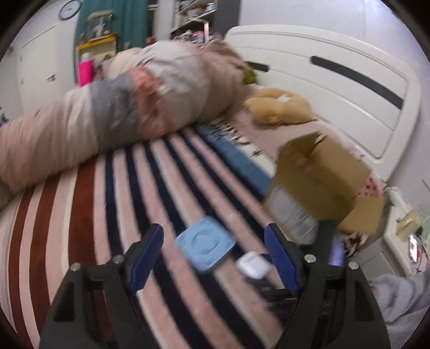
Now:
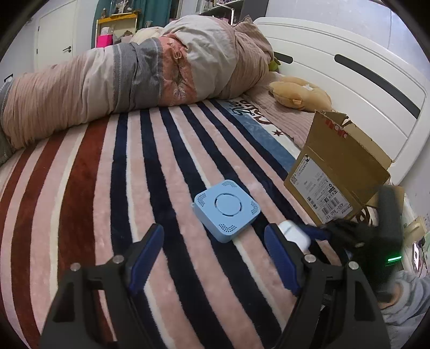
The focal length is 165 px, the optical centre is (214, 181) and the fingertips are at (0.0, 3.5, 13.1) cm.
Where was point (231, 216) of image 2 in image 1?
[210, 250]
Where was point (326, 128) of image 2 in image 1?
[290, 163]
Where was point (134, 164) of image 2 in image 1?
[124, 207]
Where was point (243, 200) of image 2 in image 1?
[220, 234]
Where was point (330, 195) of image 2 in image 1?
[302, 220]
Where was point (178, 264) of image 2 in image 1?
[170, 292]
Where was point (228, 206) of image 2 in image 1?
[207, 241]
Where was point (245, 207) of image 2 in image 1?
[221, 241]
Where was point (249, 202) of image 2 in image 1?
[225, 235]
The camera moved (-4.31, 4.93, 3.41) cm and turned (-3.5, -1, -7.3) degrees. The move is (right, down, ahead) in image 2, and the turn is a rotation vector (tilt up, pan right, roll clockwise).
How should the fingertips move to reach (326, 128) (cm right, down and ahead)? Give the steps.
In image 1: (290, 163)
Lens distortion: too large to triangulate
Depth: about 19.5 cm
Right of the camera: about 16.7 cm
Down from the camera: about -7.9 cm
From the fingertips = (right, down, depth) - fingertips = (16.7, -7.9, 19.5) - (0.0, 3.5, 13.1) = (16.7, -11.4, 6.4) cm
Would the fingertips close on that exact spot? no
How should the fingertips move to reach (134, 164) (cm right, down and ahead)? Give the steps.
In image 1: (124, 207)
Lens distortion: too large to triangulate
Depth: about 30.6 cm
Right of the camera: about -16.3 cm
Down from the camera: about -3.6 cm
From the fingertips = (right, down, depth) - fingertips = (-16.3, -3.6, 30.6) - (0.0, 3.5, 13.1) = (-16.3, -7.1, 17.5) cm
Would the fingertips close on that exact spot? no
